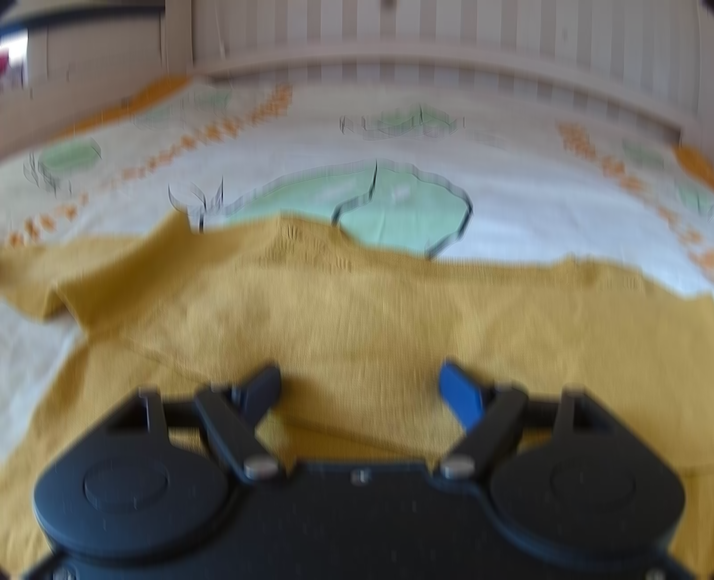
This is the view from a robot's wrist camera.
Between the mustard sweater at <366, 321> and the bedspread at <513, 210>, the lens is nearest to the mustard sweater.
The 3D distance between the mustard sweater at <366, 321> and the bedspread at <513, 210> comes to 205 millimetres.
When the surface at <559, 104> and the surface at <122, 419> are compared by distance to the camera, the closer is the surface at <122, 419>.
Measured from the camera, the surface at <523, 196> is 308 millimetres away.
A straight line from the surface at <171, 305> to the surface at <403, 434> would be 144 millimetres long.
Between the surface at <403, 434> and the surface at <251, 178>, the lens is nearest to the surface at <403, 434>.
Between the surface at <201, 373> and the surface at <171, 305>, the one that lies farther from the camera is the surface at <171, 305>.
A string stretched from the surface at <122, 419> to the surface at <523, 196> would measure 361 millimetres.
